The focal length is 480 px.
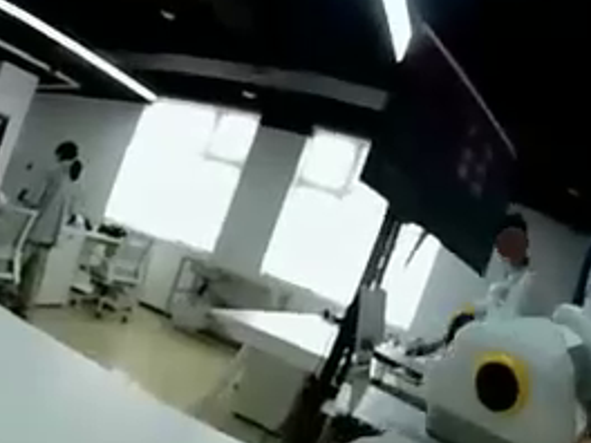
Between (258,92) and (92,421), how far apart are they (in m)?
4.613

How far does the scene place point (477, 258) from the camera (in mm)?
1141

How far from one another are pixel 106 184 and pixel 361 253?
3228 millimetres

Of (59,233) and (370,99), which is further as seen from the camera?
(370,99)

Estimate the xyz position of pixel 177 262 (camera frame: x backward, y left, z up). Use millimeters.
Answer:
(-5108, 1293, -441)

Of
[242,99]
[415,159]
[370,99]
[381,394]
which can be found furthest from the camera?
[242,99]

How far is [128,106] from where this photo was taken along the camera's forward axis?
5.854 m

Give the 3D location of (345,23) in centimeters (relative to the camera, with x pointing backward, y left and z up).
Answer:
(-349.5, -42.1, 157.1)

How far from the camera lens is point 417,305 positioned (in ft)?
15.064

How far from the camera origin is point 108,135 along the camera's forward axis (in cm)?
580.5

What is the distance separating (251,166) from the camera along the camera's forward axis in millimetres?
5424

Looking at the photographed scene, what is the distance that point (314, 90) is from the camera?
4.414 meters

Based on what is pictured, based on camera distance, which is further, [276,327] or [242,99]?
[242,99]

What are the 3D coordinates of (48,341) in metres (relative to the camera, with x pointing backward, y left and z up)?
(-0.917, 0.544, -0.247)

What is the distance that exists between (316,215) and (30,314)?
3.064 m

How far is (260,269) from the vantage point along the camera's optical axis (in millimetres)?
5114

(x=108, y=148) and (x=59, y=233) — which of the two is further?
(x=108, y=148)

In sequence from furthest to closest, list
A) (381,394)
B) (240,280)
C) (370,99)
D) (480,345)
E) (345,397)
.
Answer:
(240,280) → (370,99) → (381,394) → (345,397) → (480,345)

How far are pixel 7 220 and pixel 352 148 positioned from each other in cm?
364.7

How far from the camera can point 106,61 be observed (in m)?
4.678

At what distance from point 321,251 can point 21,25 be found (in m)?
4.309

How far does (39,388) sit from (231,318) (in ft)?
5.275

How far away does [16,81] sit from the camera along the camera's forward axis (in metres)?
5.583
